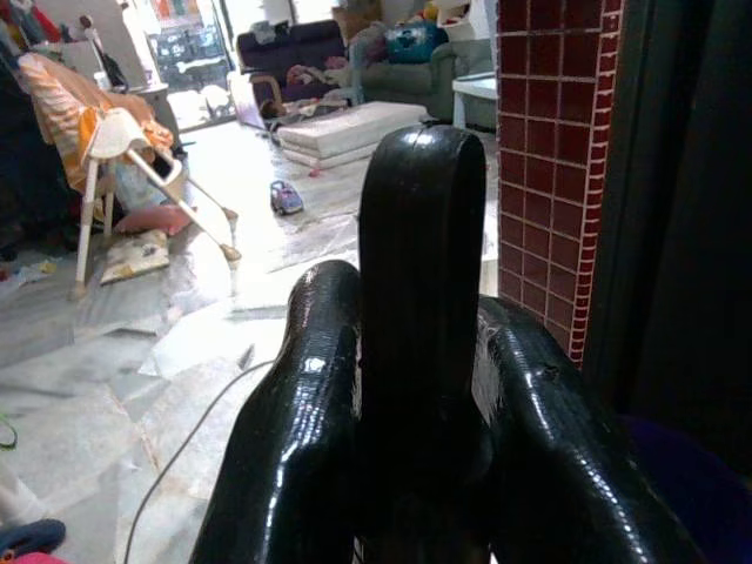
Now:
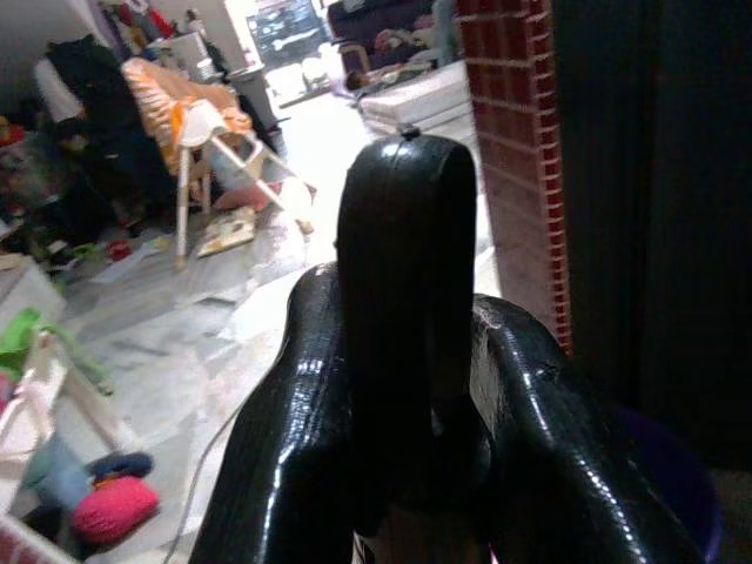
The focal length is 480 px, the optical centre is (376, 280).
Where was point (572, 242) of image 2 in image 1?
[600, 257]
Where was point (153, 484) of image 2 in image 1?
[69, 557]
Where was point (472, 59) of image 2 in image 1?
[510, 74]
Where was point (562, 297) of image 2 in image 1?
[585, 313]
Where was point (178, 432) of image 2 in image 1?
[97, 489]
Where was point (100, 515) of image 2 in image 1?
out of view
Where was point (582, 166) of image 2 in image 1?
[620, 183]
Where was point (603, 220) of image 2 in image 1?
[627, 237]
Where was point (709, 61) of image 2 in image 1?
[735, 95]
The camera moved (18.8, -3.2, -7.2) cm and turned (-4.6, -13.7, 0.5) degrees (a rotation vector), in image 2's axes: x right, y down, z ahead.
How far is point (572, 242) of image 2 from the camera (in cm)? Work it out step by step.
In image 1: (600, 257)
Lens distortion: small
Corrected for the turn = (600, 257) rotated by (4.6, 13.7, -0.5) degrees = (763, 208)
Parallax in x = 763 − 572 = 191 px
Pixels from centre = 763 − 376 = 387 px
Depth = (focal length × move right − pixels from centre × move ahead) ÷ parallax = (480 × 18.8 − 387 × (-7.2)) ÷ 191 = (9024 − (-2786.4)) ÷ 191 = 11810.4 ÷ 191 = 61.8 cm
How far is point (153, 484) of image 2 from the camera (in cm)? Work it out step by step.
In image 1: (69, 557)
Lens distortion: small
Corrected for the turn = (69, 557) rotated by (4.6, 13.7, -0.5) degrees = (222, 484)
Parallax in x = 222 − 153 = 69 px
Pixels from centre = 222 − 376 = -154 px
Depth = (focal length × move right − pixels from centre × move ahead) ÷ parallax = (480 × 18.8 − (-154) × (-7.2)) ÷ 69 = (9024 − 1108.8) ÷ 69 = 7915.2 ÷ 69 = 114.7 cm
